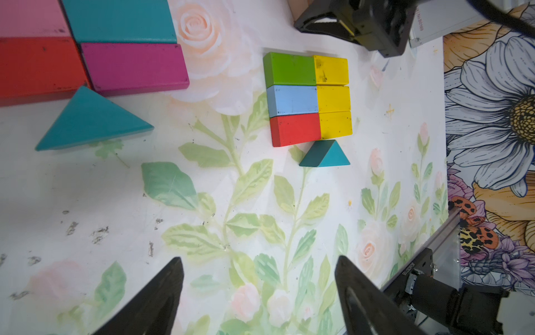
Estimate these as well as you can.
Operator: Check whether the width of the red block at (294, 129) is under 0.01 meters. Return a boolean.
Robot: false
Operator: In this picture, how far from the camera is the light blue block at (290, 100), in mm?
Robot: 201 millimeters
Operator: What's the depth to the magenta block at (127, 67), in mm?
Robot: 129 millimeters
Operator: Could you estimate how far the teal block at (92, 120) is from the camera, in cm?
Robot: 11.0 centimeters
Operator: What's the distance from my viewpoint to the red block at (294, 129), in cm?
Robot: 20.4 centimeters
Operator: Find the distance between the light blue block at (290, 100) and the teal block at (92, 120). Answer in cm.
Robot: 16.4 centimeters
